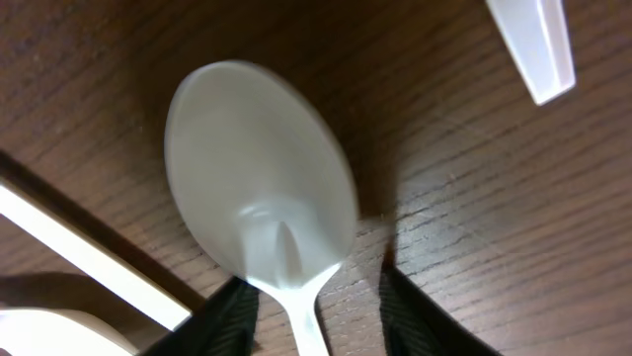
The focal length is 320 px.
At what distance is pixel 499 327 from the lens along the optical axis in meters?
0.11

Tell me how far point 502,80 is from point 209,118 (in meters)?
0.06

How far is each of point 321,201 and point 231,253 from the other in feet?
0.09

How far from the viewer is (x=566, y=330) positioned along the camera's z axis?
0.349 feet

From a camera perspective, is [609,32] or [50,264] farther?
[50,264]

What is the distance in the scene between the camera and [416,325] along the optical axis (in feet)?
0.22

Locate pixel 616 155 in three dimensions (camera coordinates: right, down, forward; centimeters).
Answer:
(7.1, -0.5, 7.4)

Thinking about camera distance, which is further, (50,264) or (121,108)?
(50,264)

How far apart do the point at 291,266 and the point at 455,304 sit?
57 millimetres

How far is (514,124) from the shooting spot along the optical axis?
0.230 feet

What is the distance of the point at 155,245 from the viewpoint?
0.09 metres

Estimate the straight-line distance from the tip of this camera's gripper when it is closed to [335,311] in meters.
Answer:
0.01

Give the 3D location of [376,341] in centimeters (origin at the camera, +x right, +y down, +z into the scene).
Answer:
(2.2, 5.7, 11.0)

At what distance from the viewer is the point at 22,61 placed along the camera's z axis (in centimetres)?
6.4

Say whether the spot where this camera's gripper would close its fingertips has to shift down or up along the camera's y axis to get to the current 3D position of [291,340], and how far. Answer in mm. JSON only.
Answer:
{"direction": "down", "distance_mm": 21}

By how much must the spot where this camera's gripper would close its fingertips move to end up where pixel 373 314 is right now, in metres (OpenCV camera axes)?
(0.020, 0.010, 0.008)

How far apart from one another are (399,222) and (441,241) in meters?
0.01

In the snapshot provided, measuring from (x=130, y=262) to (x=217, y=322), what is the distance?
0.146 feet

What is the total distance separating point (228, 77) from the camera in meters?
0.06

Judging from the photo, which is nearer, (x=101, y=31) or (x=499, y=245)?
(x=101, y=31)

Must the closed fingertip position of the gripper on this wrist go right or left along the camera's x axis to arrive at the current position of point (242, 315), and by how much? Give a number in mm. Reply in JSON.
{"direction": "left", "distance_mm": 18}

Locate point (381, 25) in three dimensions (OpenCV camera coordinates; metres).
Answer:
(0.013, -0.029, 0.061)

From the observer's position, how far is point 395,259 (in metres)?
0.09

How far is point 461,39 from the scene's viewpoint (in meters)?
0.06

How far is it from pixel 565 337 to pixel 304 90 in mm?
121
